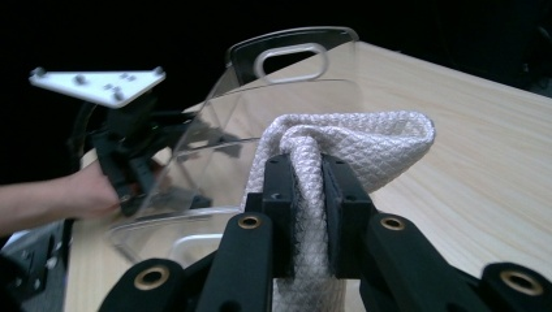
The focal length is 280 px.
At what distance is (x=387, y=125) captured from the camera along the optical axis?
123mm

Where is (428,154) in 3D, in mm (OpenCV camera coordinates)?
(180, -3, 328)

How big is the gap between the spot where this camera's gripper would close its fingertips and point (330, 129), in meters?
0.023

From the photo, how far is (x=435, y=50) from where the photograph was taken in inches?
56.58

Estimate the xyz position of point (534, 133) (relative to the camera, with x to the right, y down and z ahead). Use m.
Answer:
(0.296, -0.027, 0.320)

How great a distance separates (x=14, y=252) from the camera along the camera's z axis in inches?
49.78

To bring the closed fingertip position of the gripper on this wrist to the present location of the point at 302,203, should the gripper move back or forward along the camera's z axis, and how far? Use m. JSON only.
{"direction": "back", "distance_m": 0.025}

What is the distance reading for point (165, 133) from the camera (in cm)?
28.3

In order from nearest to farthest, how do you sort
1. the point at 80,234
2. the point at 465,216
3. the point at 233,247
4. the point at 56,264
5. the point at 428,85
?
the point at 233,247
the point at 465,216
the point at 80,234
the point at 428,85
the point at 56,264

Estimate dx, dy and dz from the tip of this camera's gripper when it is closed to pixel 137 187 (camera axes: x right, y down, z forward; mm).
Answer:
(-129, 19, 132)

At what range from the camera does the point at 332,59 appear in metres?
0.300

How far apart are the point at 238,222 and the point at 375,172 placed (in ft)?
0.212

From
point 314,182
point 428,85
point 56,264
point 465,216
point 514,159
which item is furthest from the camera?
point 56,264

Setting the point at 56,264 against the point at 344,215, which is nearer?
the point at 344,215

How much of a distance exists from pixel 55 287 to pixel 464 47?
207.5 centimetres

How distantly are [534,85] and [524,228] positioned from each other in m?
1.599

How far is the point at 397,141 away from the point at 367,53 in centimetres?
51.8

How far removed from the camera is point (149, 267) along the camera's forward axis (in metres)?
0.059

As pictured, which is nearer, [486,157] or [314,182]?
[314,182]

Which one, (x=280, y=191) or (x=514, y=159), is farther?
(x=514, y=159)

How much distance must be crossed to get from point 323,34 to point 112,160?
0.772ft

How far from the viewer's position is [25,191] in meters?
0.292

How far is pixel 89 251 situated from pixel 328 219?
34.2 cm

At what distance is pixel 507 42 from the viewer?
1.259m

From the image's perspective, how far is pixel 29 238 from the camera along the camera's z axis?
132.4 centimetres

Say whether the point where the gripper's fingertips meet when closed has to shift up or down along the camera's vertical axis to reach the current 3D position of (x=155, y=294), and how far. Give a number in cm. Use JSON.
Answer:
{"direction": "down", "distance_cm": 1.7}

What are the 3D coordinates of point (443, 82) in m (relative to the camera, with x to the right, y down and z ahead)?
(0.260, -0.115, 0.434)
